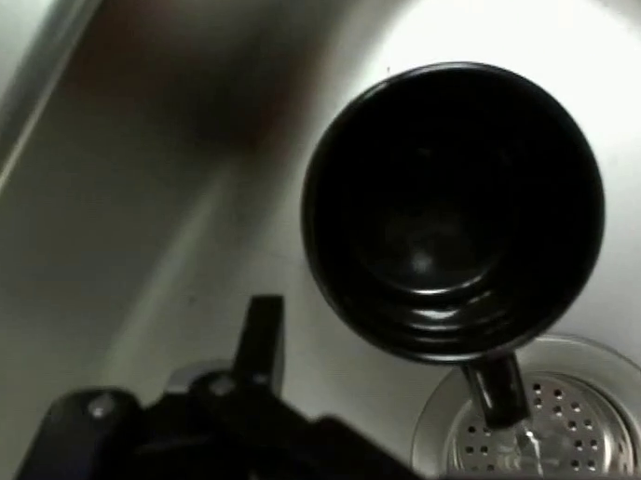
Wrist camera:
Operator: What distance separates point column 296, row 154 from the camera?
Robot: 30.2 cm
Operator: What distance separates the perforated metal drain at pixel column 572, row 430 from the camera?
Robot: 29.6 cm
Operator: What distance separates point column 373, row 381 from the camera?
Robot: 30.2 cm
